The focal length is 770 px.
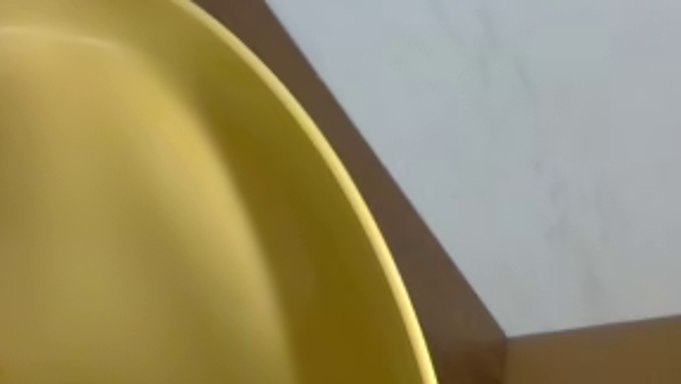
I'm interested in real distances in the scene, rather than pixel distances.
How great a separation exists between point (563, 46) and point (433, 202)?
212 millimetres

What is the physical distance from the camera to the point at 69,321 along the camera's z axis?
142 mm

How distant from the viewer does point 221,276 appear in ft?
0.451

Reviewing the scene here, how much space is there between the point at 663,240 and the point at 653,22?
25.2 cm

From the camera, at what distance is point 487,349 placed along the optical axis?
32.57 inches

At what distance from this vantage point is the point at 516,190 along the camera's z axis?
2.284ft

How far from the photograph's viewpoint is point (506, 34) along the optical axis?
22.58 inches

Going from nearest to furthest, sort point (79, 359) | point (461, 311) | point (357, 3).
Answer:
point (79, 359) → point (357, 3) → point (461, 311)

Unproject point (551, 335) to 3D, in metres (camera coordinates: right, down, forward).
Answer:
(0.244, 0.165, 0.856)

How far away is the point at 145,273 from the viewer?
0.141m

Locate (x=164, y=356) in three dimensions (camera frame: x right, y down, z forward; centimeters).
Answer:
(-3.0, 2.9, 13.9)

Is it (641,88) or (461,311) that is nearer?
(641,88)

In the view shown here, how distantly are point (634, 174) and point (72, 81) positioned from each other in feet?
1.949

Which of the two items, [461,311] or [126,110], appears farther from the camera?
[461,311]

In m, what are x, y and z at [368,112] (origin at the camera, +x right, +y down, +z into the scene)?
(0.026, -0.065, 0.659)

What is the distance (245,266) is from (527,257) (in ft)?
2.182

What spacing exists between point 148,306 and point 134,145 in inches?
1.11

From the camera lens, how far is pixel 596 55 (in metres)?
0.572

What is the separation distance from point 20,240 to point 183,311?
0.101 feet

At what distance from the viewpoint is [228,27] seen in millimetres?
546

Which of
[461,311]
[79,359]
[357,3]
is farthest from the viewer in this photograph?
[461,311]

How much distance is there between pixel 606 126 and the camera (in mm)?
621

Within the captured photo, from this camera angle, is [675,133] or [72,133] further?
[675,133]
